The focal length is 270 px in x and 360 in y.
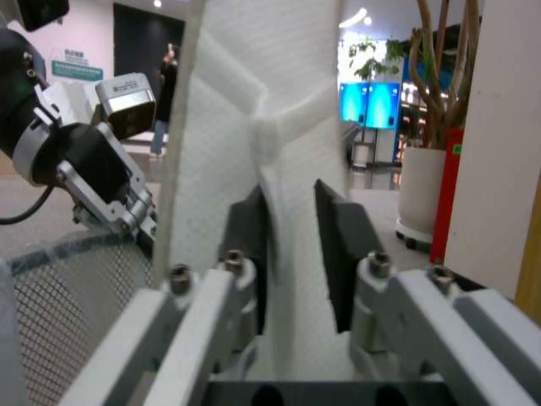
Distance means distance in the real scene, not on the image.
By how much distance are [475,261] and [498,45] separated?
678 mm

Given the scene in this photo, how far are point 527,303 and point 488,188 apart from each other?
2.474ft

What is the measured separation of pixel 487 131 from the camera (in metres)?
1.15

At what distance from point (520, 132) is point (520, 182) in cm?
14.3

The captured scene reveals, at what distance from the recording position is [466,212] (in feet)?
3.96

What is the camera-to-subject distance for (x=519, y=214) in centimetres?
103.8

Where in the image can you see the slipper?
(248,113)

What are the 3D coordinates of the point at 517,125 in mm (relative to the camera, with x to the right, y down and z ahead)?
(952, -232, 1052)

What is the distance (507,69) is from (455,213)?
0.48m

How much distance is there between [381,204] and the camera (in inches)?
115.14

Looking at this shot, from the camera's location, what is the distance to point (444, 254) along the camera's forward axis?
4.227 feet

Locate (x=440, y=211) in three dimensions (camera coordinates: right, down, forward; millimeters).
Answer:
(900, 25, 1453)

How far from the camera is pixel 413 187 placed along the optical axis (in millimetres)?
1616

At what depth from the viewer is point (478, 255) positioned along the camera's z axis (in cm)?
116.3

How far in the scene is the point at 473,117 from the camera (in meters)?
1.19
